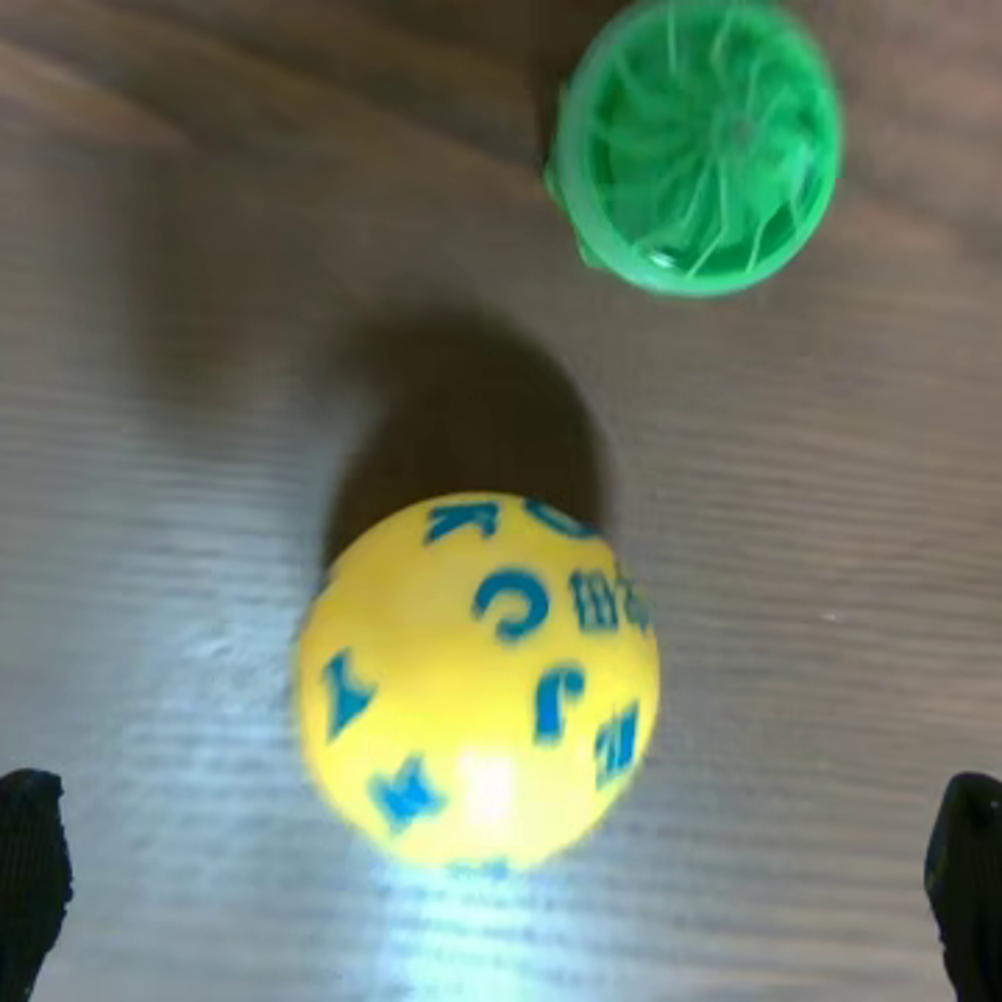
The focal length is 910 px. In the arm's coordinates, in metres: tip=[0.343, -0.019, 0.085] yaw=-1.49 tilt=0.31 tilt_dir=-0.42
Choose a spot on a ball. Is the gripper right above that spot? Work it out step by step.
Ball: at (480, 716)
Going straight down, the gripper lands at: (438, 681)
Gap right in the image ≈ 0.006 m
Gap up in the image ≈ -0.004 m
Image right, in the arm's axes = (cos(yaw), sin(yaw)) = (cos(-1.49), sin(-1.49)) = (0.081, -0.997)
Image up, in the arm's axes = (-sin(yaw), cos(yaw)) = (0.997, 0.081)
Move = gap right × image right + gap up × image up = 0.006 × (0.081, -0.997) + (-0.004) × (0.997, 0.081) = (-0.004, -0.006) m
Target = tip + move = (0.343, -0.019) + (-0.004, -0.006) = (0.339, -0.025) m
Distance to move = √((-0.004)² + (-0.006)²) = 0.007 m
Lined up (within 0.02 m)? 0.007 < 0.02, so yes
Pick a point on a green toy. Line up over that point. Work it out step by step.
Green toy: at (694, 140)
Going straight down, the gripper lands at: (438, 681)
Gap right in the image ≈ 0.047 m
Gap up in the image ≈ 0.084 m
Image right, in the arm's axes = (cos(yaw), sin(yaw)) = (cos(-1.49), sin(-1.49)) = (0.081, -0.997)
Image up, in the arm's axes = (-sin(yaw), cos(yaw)) = (0.997, 0.081)
Move = gap right × image right + gap up × image up = 0.047 × (0.081, -0.997) + 0.084 × (0.997, 0.081) = (0.088, -0.040) m
Target = tip + move = (0.343, -0.019) + (0.088, -0.040) = (0.431, -0.059) m
Distance to move = √(0.088² + (-0.040)²) = 0.097 m
Lined up before moving (within 0.02 m)? 0.097 ≥ 0.02, so no
